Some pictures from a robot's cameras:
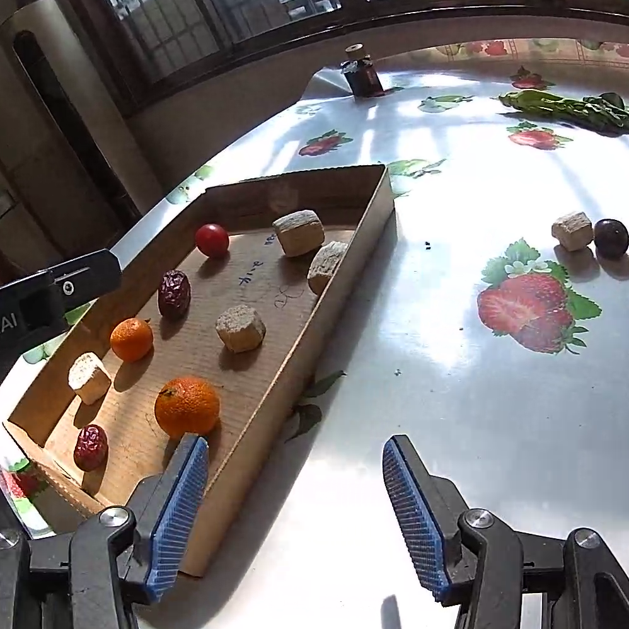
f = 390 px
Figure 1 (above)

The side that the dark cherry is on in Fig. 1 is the right.
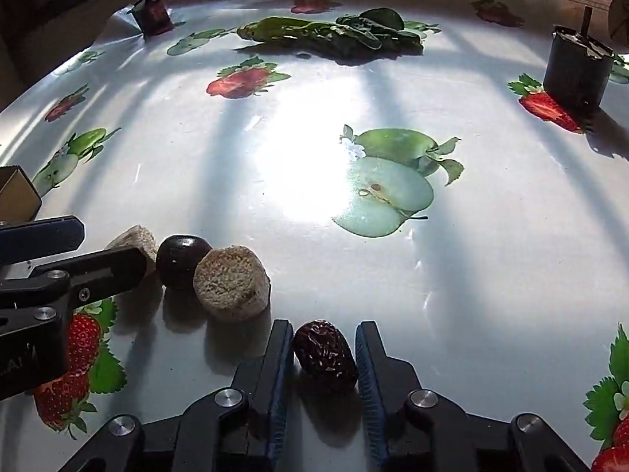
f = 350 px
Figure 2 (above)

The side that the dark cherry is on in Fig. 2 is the left.
